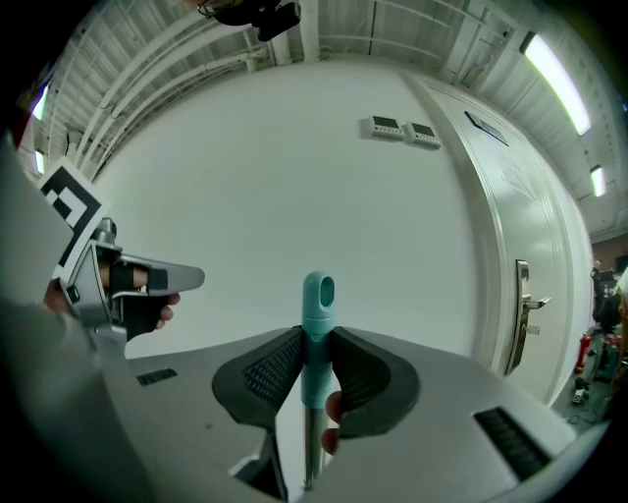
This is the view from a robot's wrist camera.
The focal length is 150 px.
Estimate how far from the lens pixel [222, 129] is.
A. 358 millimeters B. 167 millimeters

A. 358 millimeters

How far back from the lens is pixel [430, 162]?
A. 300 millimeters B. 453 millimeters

A. 300 millimeters

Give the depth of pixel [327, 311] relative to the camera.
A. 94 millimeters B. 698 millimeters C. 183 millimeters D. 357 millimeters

A. 94 millimeters

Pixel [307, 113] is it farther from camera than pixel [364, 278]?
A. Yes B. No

A. Yes

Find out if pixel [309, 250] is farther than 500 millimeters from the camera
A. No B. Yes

A. No

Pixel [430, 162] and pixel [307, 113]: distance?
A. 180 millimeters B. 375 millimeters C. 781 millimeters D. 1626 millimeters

B. 375 millimeters

